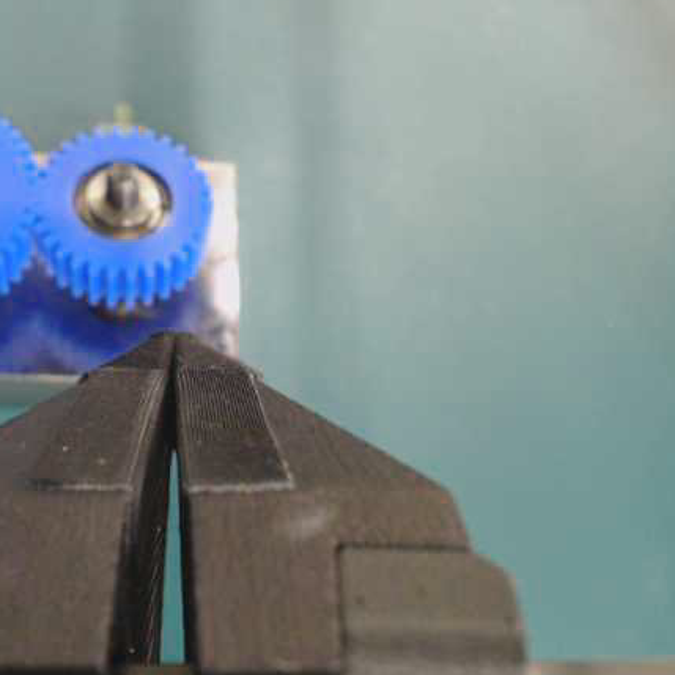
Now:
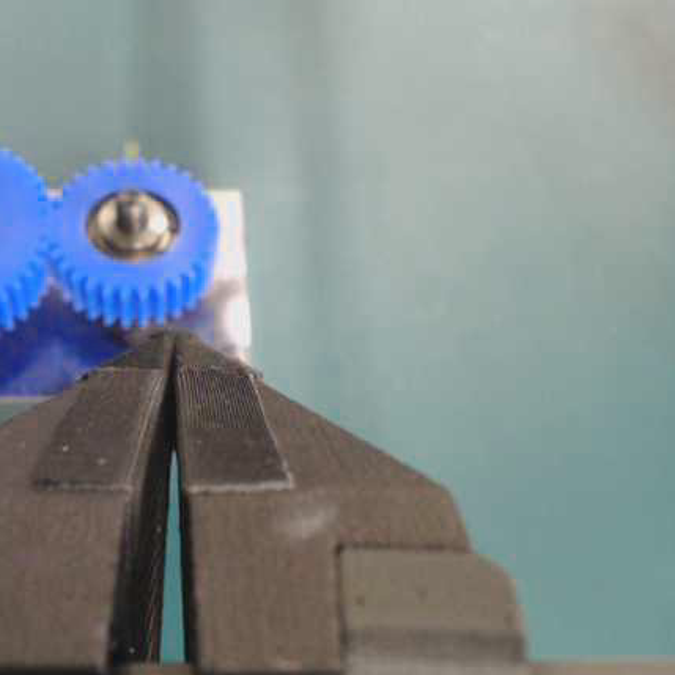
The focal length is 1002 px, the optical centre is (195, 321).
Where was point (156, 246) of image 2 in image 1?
[146, 223]
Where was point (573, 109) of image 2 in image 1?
[577, 93]
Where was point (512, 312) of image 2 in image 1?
[507, 302]
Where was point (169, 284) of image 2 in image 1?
[158, 264]
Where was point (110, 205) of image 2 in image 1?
[100, 178]
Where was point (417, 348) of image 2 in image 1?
[409, 336]
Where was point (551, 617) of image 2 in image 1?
[536, 618]
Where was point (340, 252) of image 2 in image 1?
[334, 233]
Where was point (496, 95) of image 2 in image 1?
[499, 75]
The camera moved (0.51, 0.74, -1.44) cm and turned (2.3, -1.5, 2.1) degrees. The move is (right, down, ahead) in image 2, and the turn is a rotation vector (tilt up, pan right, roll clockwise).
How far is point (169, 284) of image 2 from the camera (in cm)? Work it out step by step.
In image 1: (158, 264)
Lens distortion: small
Without the rotation = (158, 264) rotated by (-2.3, 1.5, -2.1) degrees = (183, 305)
Disparity in y = 305 - 284 = 21 px
Pixels from centre = 305 - 321 = -16 px
Depth = (focal length · move down - pixels from centre · move ahead) / disparity = (1002 · 0.74 - (-16) · (-1.44)) / 21 = (741.48 - 23.04) / 21 = 718.44 / 21 = 34.2 cm
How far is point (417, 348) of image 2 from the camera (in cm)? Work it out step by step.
In image 1: (409, 336)
Lens distortion: small
Without the rotation = (409, 336) rotated by (-2.3, 1.5, -2.1) degrees = (438, 368)
Disparity in x = 438 - 417 = 21 px
Pixels from centre = 438 - 195 = 243 px
Depth = (focal length · move right - pixels from centre · move ahead) / disparity = (1002 · 0.51 - 243 · (-1.44)) / 21 = (511.02 - (-349.92)) / 21 = 860.94 / 21 = 41.0 cm
